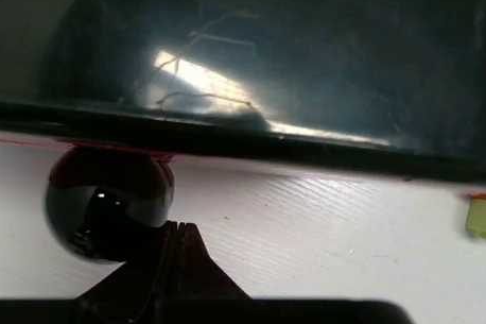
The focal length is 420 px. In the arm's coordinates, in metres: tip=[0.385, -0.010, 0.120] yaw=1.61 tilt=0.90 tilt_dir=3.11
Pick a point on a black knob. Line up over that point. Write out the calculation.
Black knob: pixel (108, 204)
Going straight down, the gripper lands at: (171, 214)
Gap right in the image ~ -0.020 m
Gap up in the image ~ 0.011 m
Image right, in the arm's axes = (cos(yaw), sin(yaw)) = (cos(1.61), sin(1.61)) = (-0.039, 0.999)
Image up, in the arm's axes = (-sin(yaw), cos(yaw)) = (-0.999, -0.039)
Move = gap right * image right + gap up * image up = -0.020 * (-0.039, 0.999) + 0.011 * (-0.999, -0.039) = (-0.010, -0.020) m
Target = tip + move = (0.385, -0.010) + (-0.010, -0.020) = (0.375, -0.030) m
Distance to move = sqrt((-0.010)**2 + (-0.020)**2) = 0.022 m
Lined up already (within 0.02 m)? 0.022 >= 0.02, so no
